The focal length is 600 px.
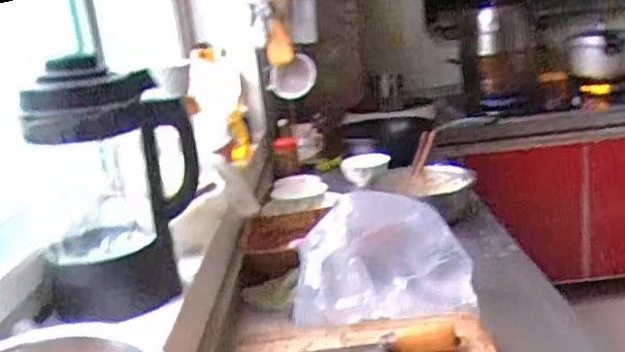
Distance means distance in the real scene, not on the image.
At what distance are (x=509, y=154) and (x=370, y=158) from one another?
0.88 meters

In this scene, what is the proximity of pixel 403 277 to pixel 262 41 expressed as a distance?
97.0 centimetres

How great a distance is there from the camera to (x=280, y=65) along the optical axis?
166.5 cm

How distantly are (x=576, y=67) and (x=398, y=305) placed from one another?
206.0cm

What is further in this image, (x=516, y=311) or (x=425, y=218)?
(x=516, y=311)

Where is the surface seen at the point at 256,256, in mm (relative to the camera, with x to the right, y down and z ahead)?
(-92, 132, 989)

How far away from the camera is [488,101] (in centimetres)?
236.1

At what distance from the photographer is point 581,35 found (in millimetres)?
2395

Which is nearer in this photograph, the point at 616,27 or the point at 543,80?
the point at 616,27

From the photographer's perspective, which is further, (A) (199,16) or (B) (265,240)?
(A) (199,16)

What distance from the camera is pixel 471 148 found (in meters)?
2.14

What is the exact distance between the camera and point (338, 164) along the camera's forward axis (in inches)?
64.14

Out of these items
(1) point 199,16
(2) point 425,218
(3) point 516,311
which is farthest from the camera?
(1) point 199,16

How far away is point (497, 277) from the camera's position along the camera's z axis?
3.195ft

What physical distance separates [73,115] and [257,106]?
3.322 feet

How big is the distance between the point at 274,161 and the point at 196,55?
42.8 centimetres

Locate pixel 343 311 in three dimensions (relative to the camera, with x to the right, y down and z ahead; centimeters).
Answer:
(4.2, 18.4, 81.8)

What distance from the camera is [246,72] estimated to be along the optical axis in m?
1.57

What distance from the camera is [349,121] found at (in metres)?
2.01

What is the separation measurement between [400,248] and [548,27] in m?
2.07

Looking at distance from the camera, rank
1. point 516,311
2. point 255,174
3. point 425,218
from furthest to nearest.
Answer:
point 255,174, point 516,311, point 425,218

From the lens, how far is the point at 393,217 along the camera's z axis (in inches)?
31.57

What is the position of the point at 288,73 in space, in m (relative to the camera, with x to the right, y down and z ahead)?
(-0.067, -0.287, 1.682)
